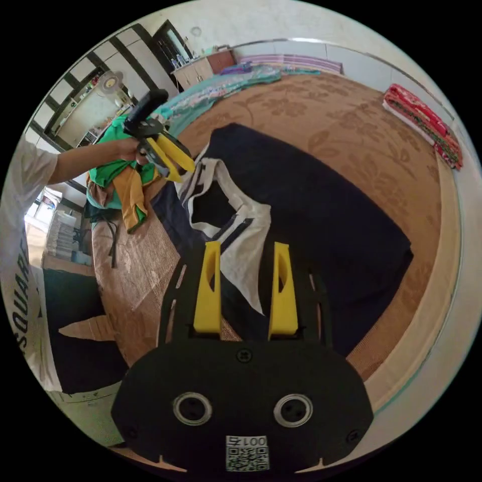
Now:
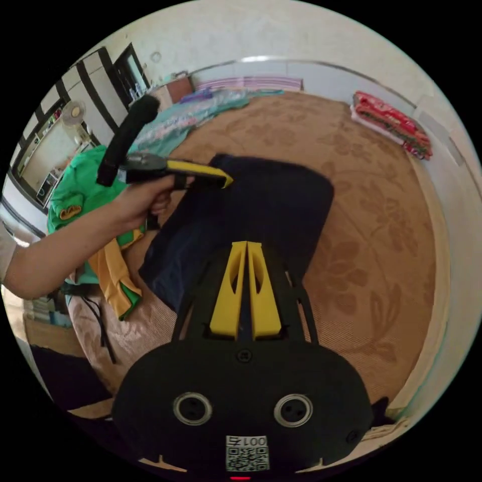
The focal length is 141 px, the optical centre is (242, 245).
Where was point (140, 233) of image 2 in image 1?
[158, 174]
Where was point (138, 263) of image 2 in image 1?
[152, 195]
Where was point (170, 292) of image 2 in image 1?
[164, 211]
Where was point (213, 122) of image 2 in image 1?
[239, 94]
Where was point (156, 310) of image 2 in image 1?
[153, 224]
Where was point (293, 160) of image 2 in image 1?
[289, 128]
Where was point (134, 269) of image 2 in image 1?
[148, 199]
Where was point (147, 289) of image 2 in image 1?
[152, 211]
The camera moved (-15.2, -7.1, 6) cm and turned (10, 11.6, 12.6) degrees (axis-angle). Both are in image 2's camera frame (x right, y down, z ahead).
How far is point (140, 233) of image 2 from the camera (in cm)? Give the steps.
Match in image 1: (158, 174)
Lens distortion: too large to triangulate
Estimated depth ≈ 31.4 cm
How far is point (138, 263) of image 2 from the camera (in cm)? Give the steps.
Match in image 1: (152, 195)
Lens distortion: too large to triangulate
Estimated depth ≈ 29.1 cm
